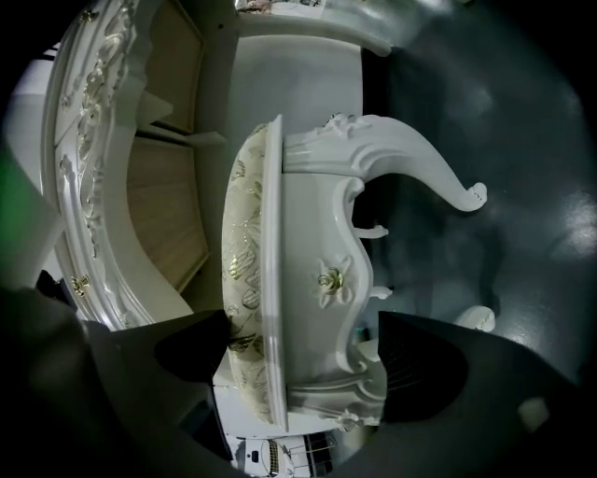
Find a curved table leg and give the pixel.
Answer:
(421, 164)

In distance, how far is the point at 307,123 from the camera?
34.6 cm

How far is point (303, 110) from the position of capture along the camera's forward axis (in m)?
0.338

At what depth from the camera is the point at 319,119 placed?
34.4 cm

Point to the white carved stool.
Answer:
(316, 233)
